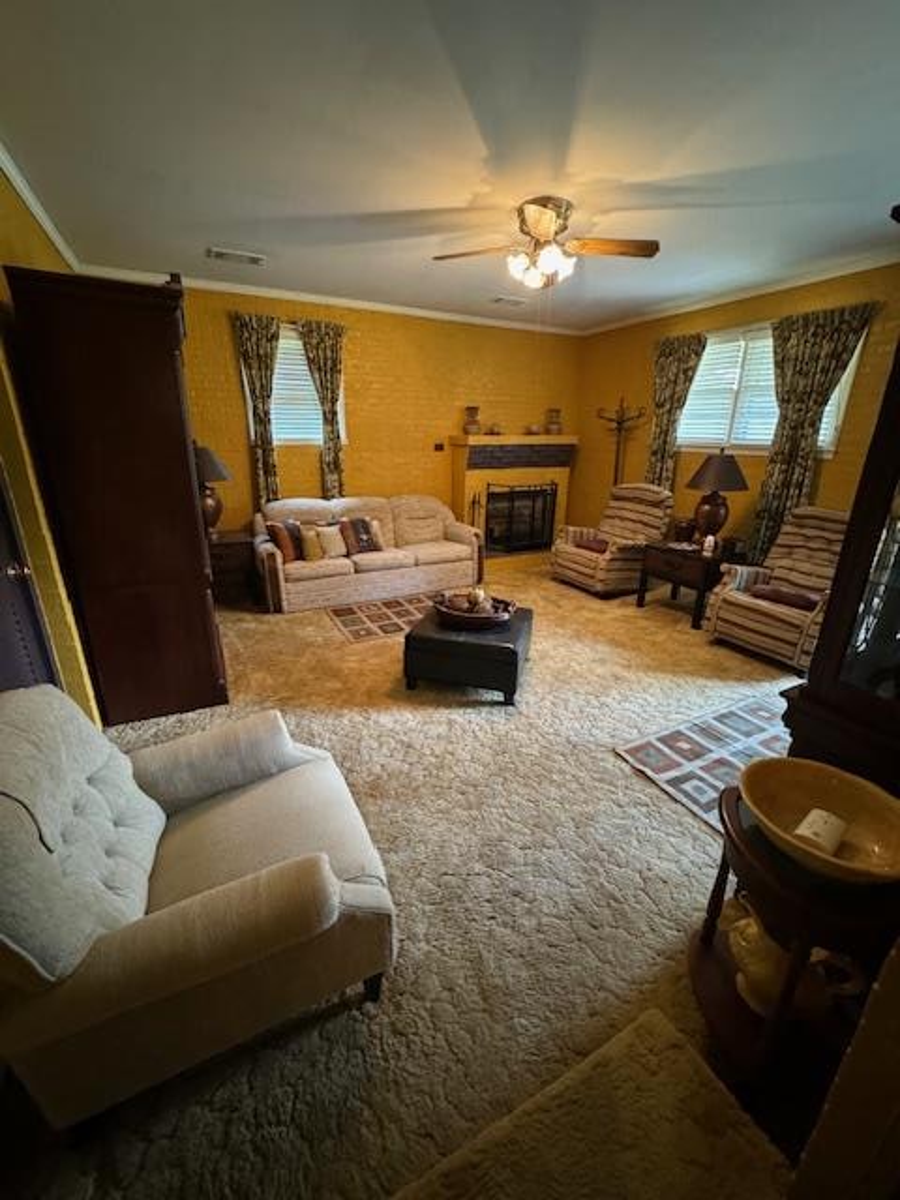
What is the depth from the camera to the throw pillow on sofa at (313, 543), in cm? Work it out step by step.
Edge pixels: (309, 525), (313, 560)
Actual size parallel to the image plane ≈ 33.4 cm
Apparent size = sqrt((313 - 309)^2 + (560 - 525)^2) = 35 px
Focal length ≈ 490 px
Depth = focal length * actual size / apparent size = 490 * 33.4 / 35 = 467.6 cm
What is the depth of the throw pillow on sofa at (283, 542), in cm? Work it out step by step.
Edge pixels: (272, 521), (292, 562)
Actual size parallel to the image plane ≈ 41.5 cm
Apparent size = sqrt((292 - 272)^2 + (562 - 521)^2) = 46 px
Depth = focal length * actual size / apparent size = 490 * 41.5 / 46 = 442.1 cm
